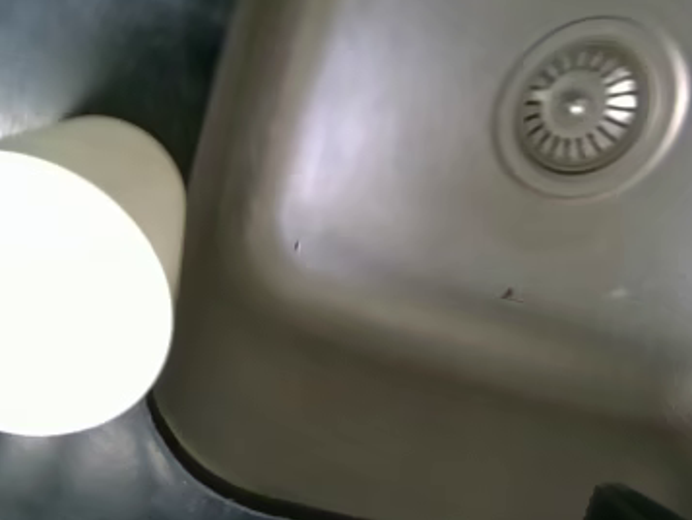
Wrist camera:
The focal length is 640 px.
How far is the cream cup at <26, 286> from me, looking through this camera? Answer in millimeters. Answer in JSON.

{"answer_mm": 131}

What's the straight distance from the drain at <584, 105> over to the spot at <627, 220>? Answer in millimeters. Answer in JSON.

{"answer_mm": 49}

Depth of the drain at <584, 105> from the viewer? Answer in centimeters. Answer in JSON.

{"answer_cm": 23}

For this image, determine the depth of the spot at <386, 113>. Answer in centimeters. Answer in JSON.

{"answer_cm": 23}

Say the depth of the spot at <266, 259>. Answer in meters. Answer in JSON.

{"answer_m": 0.24}

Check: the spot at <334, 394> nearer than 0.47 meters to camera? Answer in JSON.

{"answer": true}

